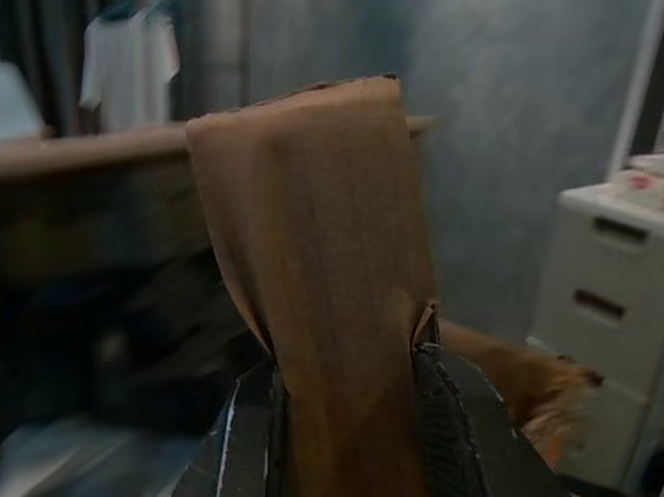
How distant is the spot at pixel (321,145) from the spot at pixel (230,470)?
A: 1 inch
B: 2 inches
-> B
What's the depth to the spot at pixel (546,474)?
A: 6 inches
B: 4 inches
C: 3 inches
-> C
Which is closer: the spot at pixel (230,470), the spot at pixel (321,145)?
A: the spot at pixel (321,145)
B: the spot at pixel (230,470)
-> B
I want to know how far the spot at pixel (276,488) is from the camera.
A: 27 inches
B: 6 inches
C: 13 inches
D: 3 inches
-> D
